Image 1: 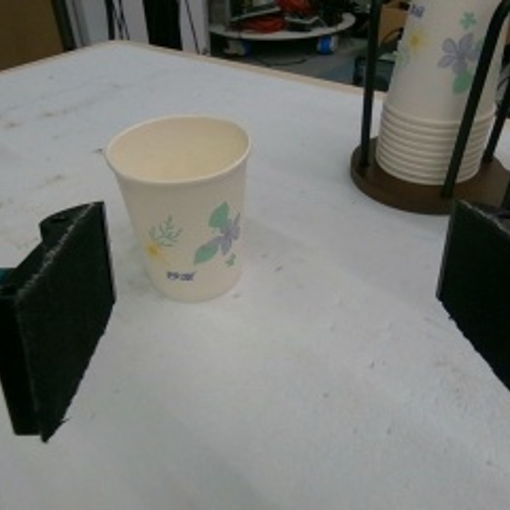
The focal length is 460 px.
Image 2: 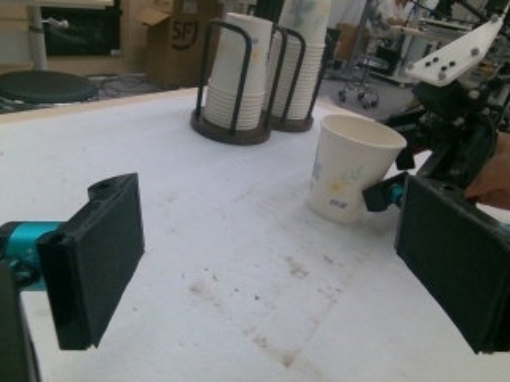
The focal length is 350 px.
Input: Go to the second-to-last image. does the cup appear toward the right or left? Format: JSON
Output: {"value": "left"}
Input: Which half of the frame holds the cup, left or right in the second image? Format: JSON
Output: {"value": "right"}
